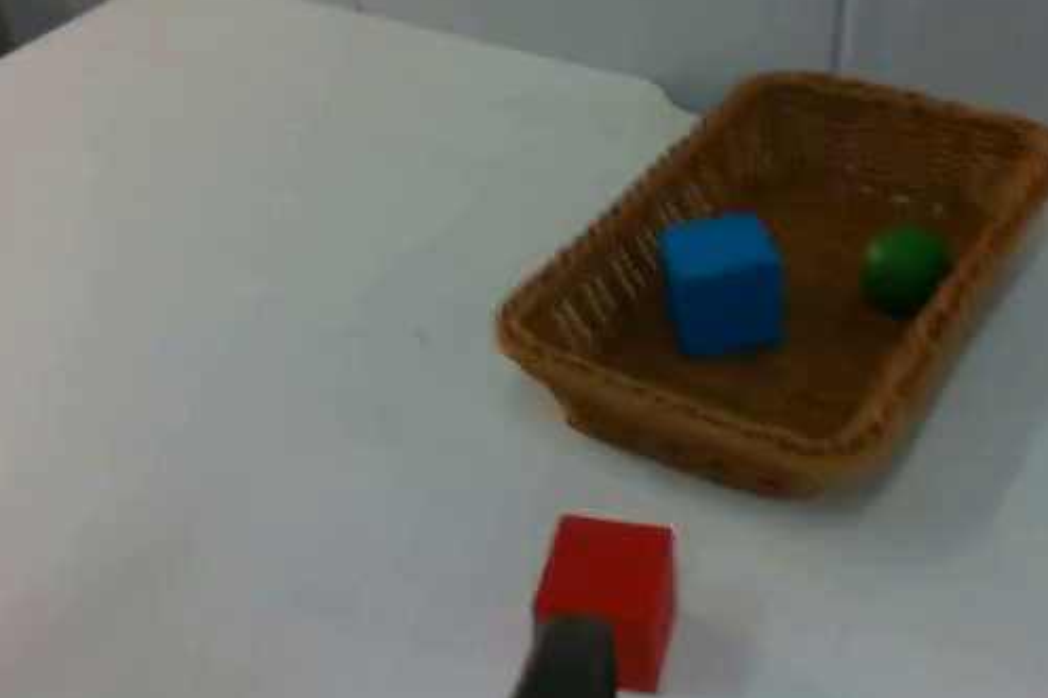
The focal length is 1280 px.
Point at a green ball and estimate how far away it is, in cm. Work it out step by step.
Pixel: (907, 262)
Endpoints: (875, 306), (928, 230)
Apparent size = sqrt((928 - 875)**2 + (306 - 230)**2) = 93 px
True size ~ 4.6 cm
Distance = focal length * true size / apparent size = 1280 * 4.6 / 93 = 63.3 cm
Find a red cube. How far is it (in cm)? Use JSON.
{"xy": [608, 568], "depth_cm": 50.2}
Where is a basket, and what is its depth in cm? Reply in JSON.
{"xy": [838, 161], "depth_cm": 75.7}
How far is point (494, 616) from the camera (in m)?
0.553
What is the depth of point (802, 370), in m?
0.635
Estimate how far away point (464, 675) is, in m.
0.530
